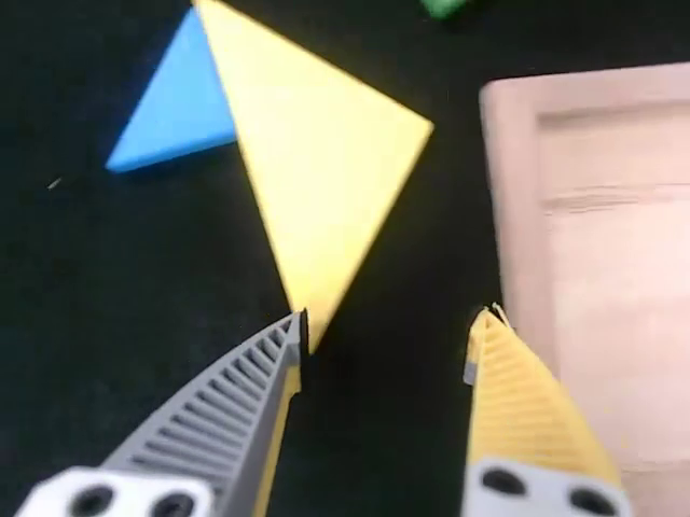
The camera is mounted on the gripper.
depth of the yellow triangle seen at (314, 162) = 5.2 inches
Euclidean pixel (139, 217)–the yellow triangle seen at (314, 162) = 1.9 inches
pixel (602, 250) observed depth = 5.2 inches
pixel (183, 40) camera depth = 5.0 inches
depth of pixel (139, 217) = 5.1 inches
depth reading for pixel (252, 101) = 5.1 inches
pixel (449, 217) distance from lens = 5.3 inches
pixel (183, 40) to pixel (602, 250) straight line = 4.9 inches
